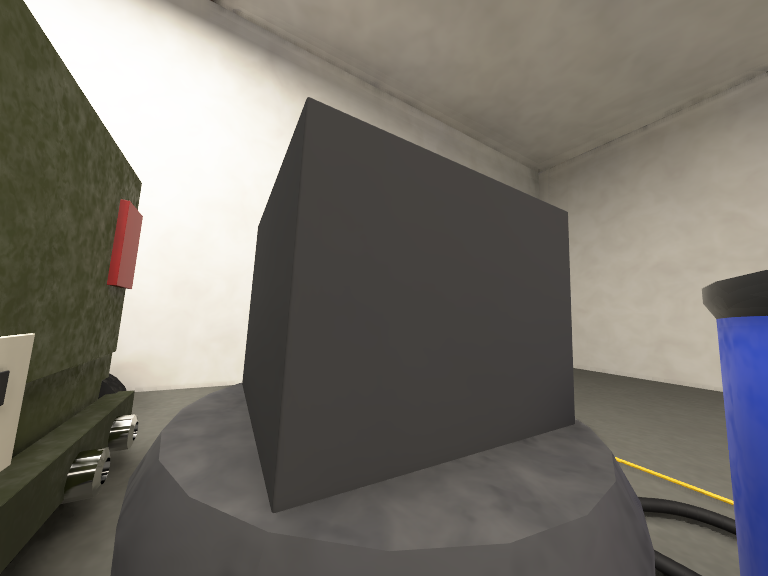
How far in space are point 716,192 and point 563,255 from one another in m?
5.792

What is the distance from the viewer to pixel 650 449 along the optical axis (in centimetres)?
175.7

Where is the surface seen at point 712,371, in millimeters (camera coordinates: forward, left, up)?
(3706, -4484, -1140)

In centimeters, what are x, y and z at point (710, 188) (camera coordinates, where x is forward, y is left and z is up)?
(388.1, -466.7, 142.2)

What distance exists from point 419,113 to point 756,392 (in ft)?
16.901

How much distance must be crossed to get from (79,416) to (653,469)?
274.5 cm

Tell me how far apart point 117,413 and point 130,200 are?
0.960 metres

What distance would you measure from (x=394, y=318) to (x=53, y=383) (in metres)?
1.372

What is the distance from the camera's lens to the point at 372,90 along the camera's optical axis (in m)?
4.034

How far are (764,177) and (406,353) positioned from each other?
604.9 centimetres

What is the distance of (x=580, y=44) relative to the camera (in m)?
3.319

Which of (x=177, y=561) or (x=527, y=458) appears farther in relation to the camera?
(x=527, y=458)

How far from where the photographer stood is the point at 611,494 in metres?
0.205

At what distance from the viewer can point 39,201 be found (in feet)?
2.257

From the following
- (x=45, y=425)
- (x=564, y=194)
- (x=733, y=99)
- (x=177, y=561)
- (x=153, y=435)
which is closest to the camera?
(x=177, y=561)

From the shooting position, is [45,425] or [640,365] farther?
[640,365]

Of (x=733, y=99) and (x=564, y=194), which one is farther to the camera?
(x=564, y=194)

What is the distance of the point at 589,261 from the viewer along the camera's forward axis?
5104 millimetres

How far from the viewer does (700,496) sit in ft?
4.184

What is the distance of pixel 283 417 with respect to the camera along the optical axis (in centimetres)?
17.3

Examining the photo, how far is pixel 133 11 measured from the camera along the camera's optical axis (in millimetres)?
2675

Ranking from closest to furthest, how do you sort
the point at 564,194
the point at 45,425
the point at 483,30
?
the point at 45,425, the point at 483,30, the point at 564,194

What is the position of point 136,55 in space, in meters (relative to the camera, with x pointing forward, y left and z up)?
(2.660, 2.425, 2.278)
